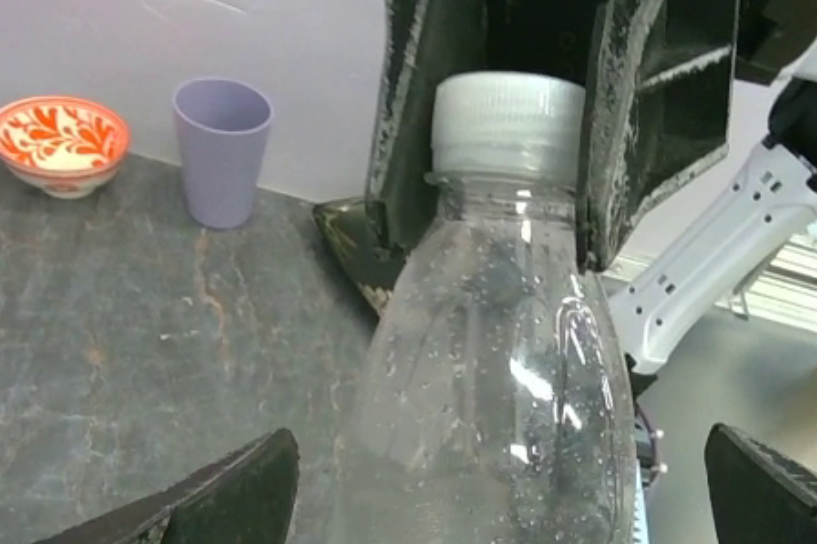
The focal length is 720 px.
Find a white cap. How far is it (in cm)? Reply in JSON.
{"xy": [498, 123], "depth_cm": 12.7}
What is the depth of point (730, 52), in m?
0.164
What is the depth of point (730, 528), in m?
0.132
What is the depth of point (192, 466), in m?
0.558
